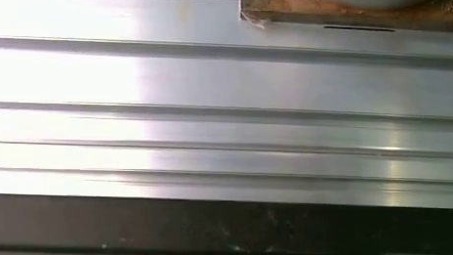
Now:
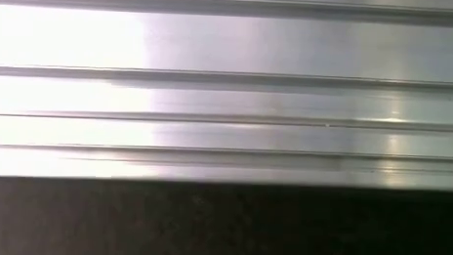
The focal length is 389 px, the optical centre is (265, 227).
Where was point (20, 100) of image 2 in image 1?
[118, 132]
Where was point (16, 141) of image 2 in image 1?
[113, 167]
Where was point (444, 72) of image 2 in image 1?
out of view
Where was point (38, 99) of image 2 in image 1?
[133, 131]
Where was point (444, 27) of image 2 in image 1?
out of view
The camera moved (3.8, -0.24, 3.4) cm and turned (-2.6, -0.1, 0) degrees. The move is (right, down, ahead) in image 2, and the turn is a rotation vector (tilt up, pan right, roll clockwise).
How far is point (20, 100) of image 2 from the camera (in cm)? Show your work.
In image 1: (118, 132)
Lens distortion: small
Without the rotation = (118, 132) rotated by (2.6, 0.1, 0) degrees = (117, 113)
Parallax in x = 117 - 20 = 97 px
Pixels from centre = 117 - 265 = -148 px
Depth = (focal length * move right - pixels from centre * move ahead) / parallax = (389 * 3.8 - (-148) * 3.4) / 97 = (1478.2 - (-503.2)) / 97 = 1981.4 / 97 = 20.4 cm
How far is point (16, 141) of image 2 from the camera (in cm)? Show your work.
In image 1: (113, 167)
Lens distortion: small
Without the rotation = (113, 167) rotated by (2.6, 0.1, 0) degrees = (113, 149)
Parallax in x = 113 - 16 = 97 px
Pixels from centre = 113 - 265 = -152 px
Depth = (focal length * move right - pixels from centre * move ahead) / parallax = (389 * 3.8 - (-152) * 3.4) / 97 = (1478.2 - (-516.8)) / 97 = 1995 / 97 = 20.6 cm
